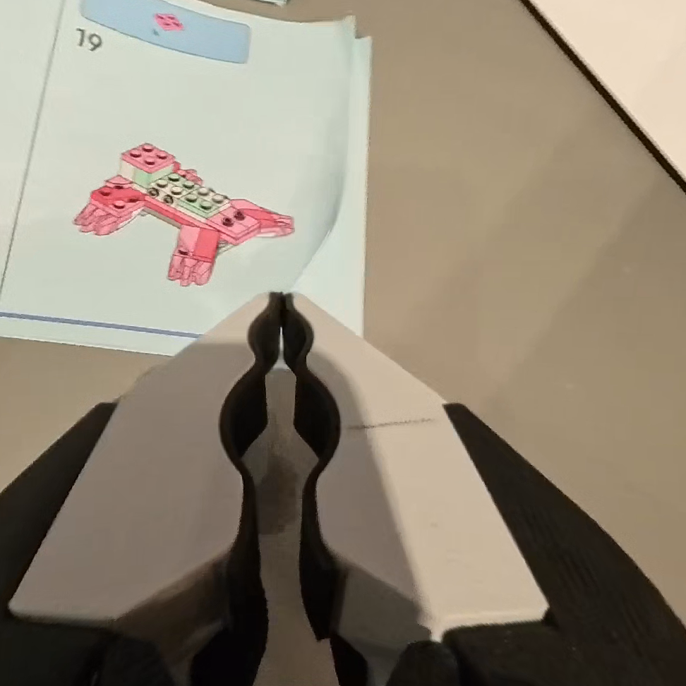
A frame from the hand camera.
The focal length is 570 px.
straight-line distance the surface at (246,245) to the surface at (59,371) = 64 millimeters
real distance the surface at (378,111) to the surface at (359,202) = 38 millimeters
the surface at (402,354) vs the surface at (378,111) farther = The surface at (378,111)
range to the surface at (359,202) = 183 millimeters
range offset the surface at (246,245) behind the surface at (59,371) = 25 millimeters
distance between the surface at (343,240) and the surface at (402,354) = 40 millimeters
